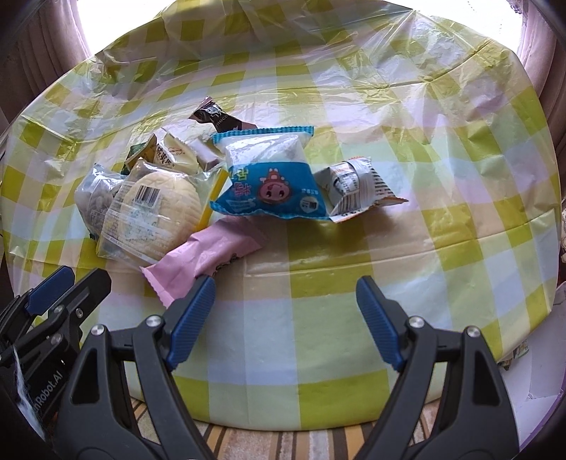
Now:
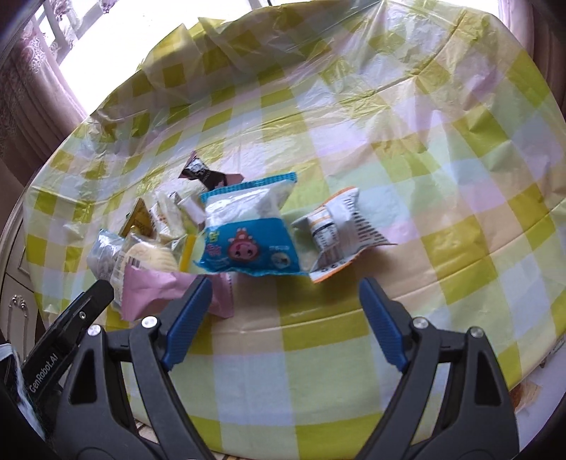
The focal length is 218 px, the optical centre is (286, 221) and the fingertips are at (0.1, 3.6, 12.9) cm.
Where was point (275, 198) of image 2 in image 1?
[300, 145]
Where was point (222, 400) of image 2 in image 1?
[214, 355]
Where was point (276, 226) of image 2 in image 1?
[305, 171]
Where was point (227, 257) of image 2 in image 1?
[254, 198]
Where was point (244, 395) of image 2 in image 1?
[241, 348]
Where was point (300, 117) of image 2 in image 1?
[315, 91]
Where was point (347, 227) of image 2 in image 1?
[366, 179]
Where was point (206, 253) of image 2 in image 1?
[228, 194]
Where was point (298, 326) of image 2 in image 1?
[307, 273]
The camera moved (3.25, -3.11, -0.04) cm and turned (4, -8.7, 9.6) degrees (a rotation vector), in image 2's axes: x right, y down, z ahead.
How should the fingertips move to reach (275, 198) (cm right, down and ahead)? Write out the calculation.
Match in image 1: (300, 145)
Lens distortion: small
Without the rotation = (300, 145) rotated by (-4, 8.7, -9.6) degrees = (321, 157)
Shift in x = 321 - 275 = 46 px
Pixels from centre = 321 - 286 = 35 px
Depth = (focal length * move right - pixels from centre * move ahead) / shift = (218 * 3.25 - 35 * (-0.04)) / 46 = (708.5 - (-1.4)) / 46 = 709.9 / 46 = 15.4 cm
Right of the camera = (x - centre x) * depth / focal length = (275 - 286) * 15.4 / 218 = -0.8 cm
Down from the camera = (y - centre y) * depth / focal length = (198 - 221) * 15.4 / 218 = -1.6 cm
Offset = (right, down, depth) - fingertips = (-0.8, -1.6, 15.4) - (0.1, 3.6, 12.9) = (-0.9, -5.2, 2.5) cm
Would closing now pinch that exact spot? no
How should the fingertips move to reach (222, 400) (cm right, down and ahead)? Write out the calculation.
Match in image 1: (214, 355)
Lens distortion: too large to triangulate
Estimated depth: about 11.1 cm
Right of the camera: about -4.6 cm
Down from the camera: about 12.8 cm
Offset = (right, down, depth) - fingertips = (-4.6, 12.8, 11.1) - (0.1, 3.6, 12.9) = (-4.7, 9.2, -1.8) cm
Would closing now pinch that exact spot? no
